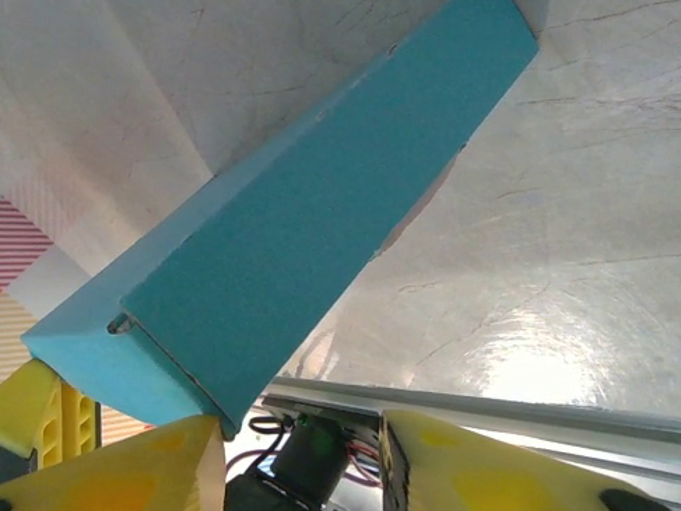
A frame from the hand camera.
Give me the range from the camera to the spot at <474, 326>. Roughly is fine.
Close to 28 centimeters.

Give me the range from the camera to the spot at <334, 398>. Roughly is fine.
Close to 48 centimeters.

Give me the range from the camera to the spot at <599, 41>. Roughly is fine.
Close to 14 centimeters.

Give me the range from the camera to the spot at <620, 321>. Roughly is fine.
Close to 22 centimeters.

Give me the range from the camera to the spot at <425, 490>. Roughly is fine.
Close to 7 centimeters.

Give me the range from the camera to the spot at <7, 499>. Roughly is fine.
Close to 6 centimeters.

